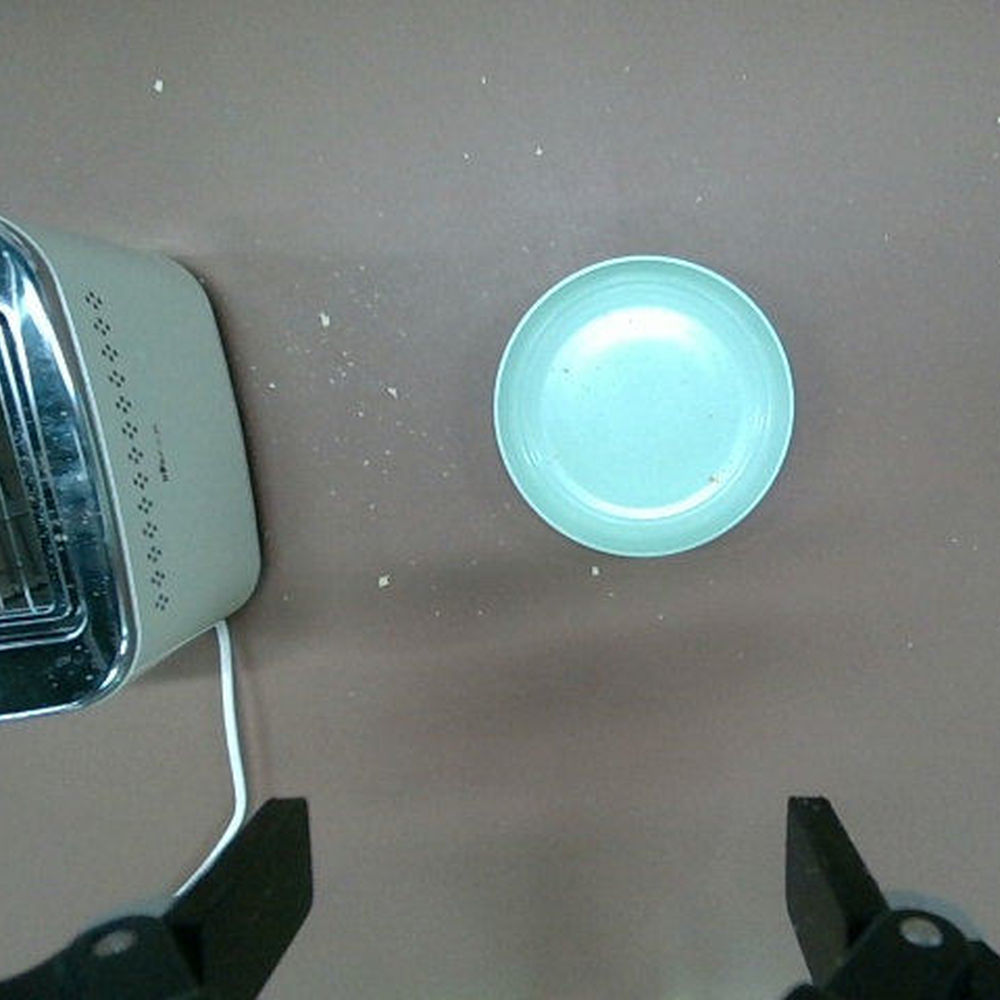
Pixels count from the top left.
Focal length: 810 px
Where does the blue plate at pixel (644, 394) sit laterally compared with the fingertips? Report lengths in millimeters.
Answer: Roughly 38 mm to the right for the blue plate at pixel (644, 394).
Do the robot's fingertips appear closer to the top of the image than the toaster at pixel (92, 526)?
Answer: No.
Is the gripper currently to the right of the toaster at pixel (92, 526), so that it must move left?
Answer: yes
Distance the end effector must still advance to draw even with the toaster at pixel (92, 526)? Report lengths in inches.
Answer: Estimated 8.9 in.
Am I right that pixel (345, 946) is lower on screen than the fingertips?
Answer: Yes.
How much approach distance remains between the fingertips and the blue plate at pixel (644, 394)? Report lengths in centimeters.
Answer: 39.7 cm more.
